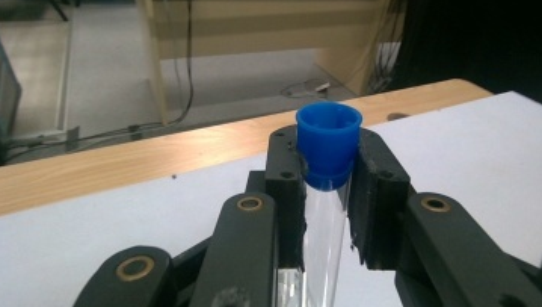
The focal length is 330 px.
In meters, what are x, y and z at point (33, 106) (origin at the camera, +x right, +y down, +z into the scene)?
(-1.187, -0.236, 1.685)

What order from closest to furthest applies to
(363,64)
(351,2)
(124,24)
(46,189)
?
1. (46,189)
2. (351,2)
3. (363,64)
4. (124,24)

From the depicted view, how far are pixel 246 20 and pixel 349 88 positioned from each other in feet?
2.81

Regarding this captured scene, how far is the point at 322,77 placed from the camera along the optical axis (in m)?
2.18

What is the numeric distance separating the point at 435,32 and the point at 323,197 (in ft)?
4.90

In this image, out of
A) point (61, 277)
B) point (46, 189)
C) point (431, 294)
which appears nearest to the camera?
point (431, 294)

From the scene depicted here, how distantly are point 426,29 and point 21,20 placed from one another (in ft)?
10.14

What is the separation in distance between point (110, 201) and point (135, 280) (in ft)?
0.91

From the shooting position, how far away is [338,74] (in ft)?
6.98

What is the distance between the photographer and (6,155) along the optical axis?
134.2 centimetres

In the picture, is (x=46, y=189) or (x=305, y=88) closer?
(x=46, y=189)

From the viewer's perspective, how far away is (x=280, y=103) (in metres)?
1.86

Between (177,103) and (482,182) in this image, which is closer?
(482,182)

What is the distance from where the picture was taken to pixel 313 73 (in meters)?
2.23

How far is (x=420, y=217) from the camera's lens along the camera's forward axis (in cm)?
6.7

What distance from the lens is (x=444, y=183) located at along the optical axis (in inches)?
13.89

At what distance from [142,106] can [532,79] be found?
1.71 meters

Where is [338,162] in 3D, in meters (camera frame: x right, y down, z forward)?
(0.020, 0.003, 0.093)

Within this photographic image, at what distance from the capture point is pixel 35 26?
103.84 inches

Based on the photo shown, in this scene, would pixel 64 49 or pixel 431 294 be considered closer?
pixel 431 294

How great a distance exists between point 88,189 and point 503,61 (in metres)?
1.38

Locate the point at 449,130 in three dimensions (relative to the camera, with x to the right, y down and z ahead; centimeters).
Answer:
(25.0, -3.2, 44.4)

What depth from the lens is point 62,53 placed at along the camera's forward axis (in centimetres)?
226.2
